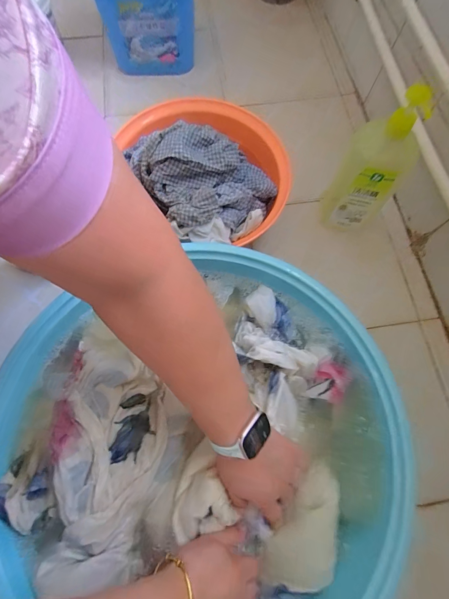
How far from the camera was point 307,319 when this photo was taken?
0.45 m

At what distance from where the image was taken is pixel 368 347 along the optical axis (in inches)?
16.51

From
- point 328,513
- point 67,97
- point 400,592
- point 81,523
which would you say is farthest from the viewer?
point 400,592

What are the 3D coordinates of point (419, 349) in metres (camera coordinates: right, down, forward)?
(0.373, 0.095, 0.575)

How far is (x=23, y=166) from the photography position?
0.13 m

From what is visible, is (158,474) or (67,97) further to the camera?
(158,474)

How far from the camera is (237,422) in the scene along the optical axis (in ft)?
0.95

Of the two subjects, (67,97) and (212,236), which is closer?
(67,97)

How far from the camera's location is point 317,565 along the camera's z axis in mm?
371

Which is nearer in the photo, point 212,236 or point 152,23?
point 212,236

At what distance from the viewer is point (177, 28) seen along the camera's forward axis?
682mm

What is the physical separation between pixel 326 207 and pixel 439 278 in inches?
10.77

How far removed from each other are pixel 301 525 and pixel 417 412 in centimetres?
30.8

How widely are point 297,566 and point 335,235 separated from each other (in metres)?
0.57

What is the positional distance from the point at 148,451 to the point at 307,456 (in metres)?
0.20

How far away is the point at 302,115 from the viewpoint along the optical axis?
763mm

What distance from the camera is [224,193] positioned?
48.7 cm

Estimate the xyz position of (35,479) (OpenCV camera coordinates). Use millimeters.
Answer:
(-233, 221, 371)

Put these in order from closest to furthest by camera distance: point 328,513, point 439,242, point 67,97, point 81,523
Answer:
point 67,97, point 81,523, point 328,513, point 439,242

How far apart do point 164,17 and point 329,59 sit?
461mm

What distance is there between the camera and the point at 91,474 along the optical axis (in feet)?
1.20

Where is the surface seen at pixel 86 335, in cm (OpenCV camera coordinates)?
(-20.5, 5.3, 44.5)

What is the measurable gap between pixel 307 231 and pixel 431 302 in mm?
291
